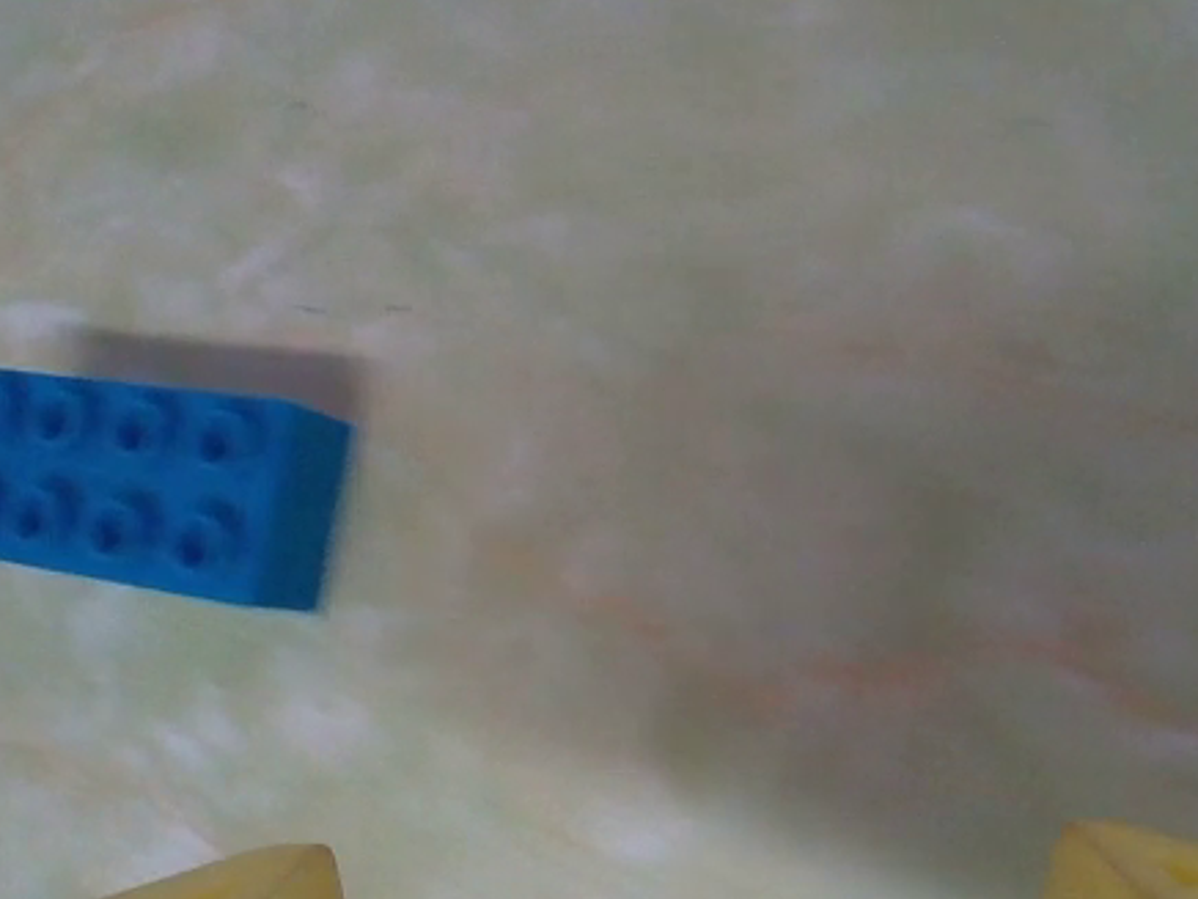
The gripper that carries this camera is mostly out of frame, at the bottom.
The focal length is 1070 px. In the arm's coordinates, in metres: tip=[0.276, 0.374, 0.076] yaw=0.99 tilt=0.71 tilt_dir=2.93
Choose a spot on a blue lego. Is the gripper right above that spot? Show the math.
Blue lego: pixel (166, 490)
Spot straight below the gripper: (819, 814)
Offset right in the picture ≈ -0.095 m
Offset up in the picture ≈ 0.049 m
Picture right, in the arm's axes = (cos(yaw), sin(yaw)) = (cos(0.99), sin(0.99)) = (0.549, 0.836)
Picture up, in the arm's axes = (-sin(yaw), cos(yaw)) = (-0.836, 0.549)
Move = offset right * picture right + offset up * picture up = -0.095 * (0.549, 0.836) + 0.049 * (-0.836, 0.549) = (-0.093, -0.053) m
Goal = tip + move = (0.276, 0.374) + (-0.093, -0.053) = (0.183, 0.321) m
Distance to move = sqrt((-0.093)^2 + (-0.053)^2) = 0.107 m
Lined up (within 0.02 m)? 0.107 >= 0.02, so no
